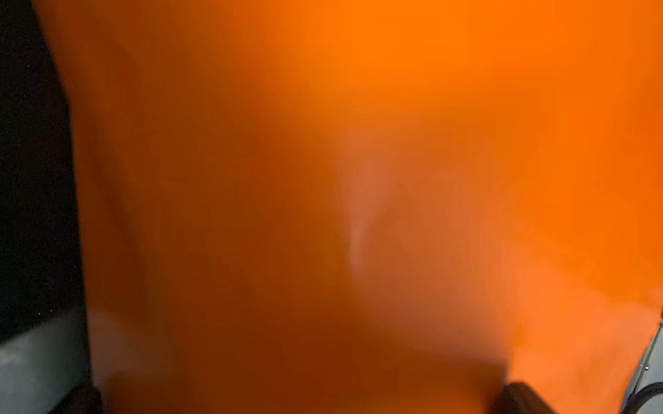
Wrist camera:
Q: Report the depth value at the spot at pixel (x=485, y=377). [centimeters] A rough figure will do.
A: 10 centimeters
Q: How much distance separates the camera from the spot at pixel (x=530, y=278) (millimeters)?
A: 96 millimeters
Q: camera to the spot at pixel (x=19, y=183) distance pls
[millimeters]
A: 93 millimeters
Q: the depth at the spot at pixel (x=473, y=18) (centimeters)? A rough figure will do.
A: 6 centimeters
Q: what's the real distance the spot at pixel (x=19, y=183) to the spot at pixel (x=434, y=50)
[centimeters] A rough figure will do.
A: 8 centimeters
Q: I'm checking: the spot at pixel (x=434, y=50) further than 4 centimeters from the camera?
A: yes
